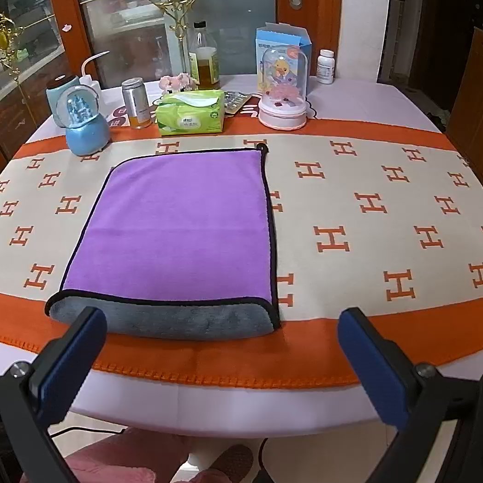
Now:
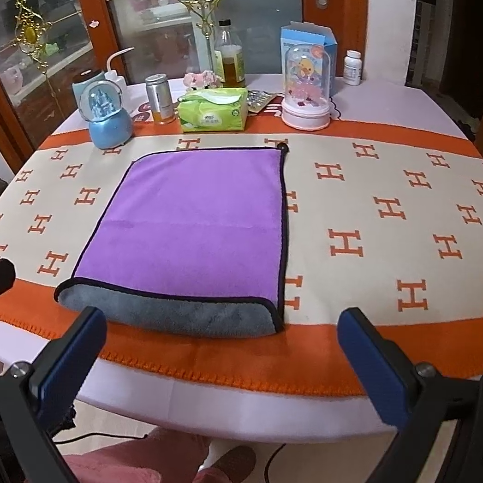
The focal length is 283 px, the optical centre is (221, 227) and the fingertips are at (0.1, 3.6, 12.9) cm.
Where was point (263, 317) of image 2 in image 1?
[261, 317]
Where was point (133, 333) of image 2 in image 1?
[133, 342]
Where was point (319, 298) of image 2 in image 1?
[312, 294]
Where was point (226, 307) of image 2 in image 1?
[223, 309]
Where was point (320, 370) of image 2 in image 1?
[319, 363]
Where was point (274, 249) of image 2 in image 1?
[265, 250]
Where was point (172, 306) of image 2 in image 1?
[169, 312]
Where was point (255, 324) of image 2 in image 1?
[253, 324]
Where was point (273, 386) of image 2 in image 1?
[276, 383]
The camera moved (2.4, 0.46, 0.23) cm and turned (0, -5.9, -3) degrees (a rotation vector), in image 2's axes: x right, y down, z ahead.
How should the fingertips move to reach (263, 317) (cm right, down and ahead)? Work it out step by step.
In image 1: (261, 317)
Lens distortion: small
Corrected for the turn = (261, 317) rotated by (0, 5.9, 3) degrees = (286, 322)
Shift in x = 286 − 263 = 23 px
Pixels from centre = 286 − 221 = 65 px
Depth = (focal length × move right − pixels from centre × move ahead) ÷ shift = (283 × 2.4 − 65 × 0.23) ÷ 23 = (679.2 − 14.95) ÷ 23 = 664.25 ÷ 23 = 28.9 cm
Right of the camera ≈ 4.4 cm
Down from the camera ≈ 9.7 cm
From the fingertips = (right, down, depth) − fingertips = (4.4, 9.7, 28.9) − (0.1, 3.6, 12.9) = (4.3, 6.1, 16.0) cm
Would the fingertips close on that exact spot? no
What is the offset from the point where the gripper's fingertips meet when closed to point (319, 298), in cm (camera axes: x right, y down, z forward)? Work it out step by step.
In image 1: (312, 294)
Lens distortion: too large to triangulate
Depth by eye ≈ 31.6 cm
Right of the camera ≈ 11.7 cm
Down from the camera ≈ 8.5 cm
From the fingertips = (right, down, depth) − fingertips = (11.7, 8.5, 31.6) − (0.1, 3.6, 12.9) = (11.6, 4.9, 18.7) cm
Would the fingertips close on that exact spot? no
